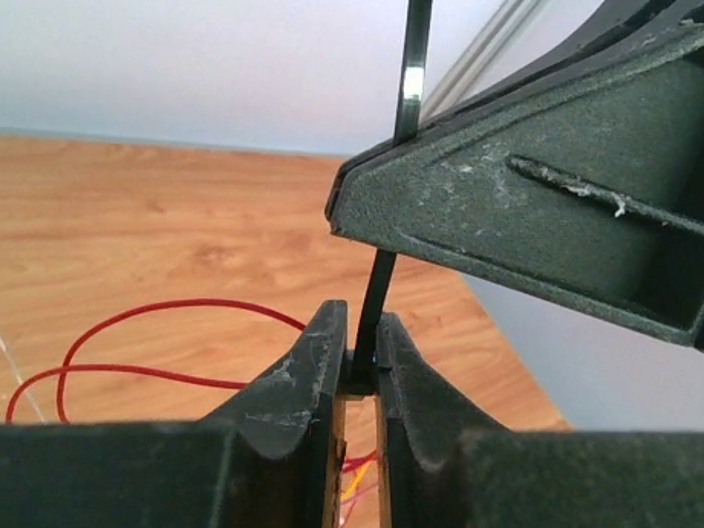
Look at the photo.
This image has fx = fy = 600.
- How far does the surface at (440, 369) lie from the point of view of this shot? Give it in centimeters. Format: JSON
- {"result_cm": 66.1}
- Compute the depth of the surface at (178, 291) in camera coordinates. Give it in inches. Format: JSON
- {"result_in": 20.8}
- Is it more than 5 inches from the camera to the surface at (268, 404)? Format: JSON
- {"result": false}
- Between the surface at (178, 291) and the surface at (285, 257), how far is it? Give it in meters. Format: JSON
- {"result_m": 0.142}
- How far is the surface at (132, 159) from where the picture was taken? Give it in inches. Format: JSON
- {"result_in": 23.7}
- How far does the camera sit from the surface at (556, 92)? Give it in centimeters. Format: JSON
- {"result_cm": 11.1}
